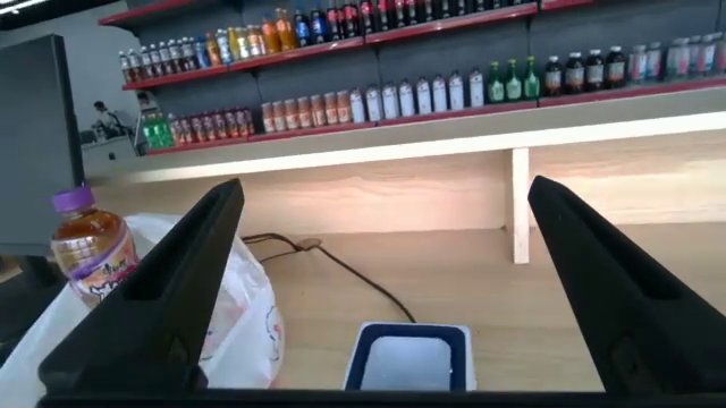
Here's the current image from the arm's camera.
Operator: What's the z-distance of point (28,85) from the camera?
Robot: 467 mm
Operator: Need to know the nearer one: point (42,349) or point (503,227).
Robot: point (42,349)
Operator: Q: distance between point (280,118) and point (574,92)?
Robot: 1424 mm
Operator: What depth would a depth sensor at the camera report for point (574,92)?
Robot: 1612 mm
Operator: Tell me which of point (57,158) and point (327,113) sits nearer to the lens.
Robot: point (57,158)
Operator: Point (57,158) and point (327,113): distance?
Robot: 1551 mm
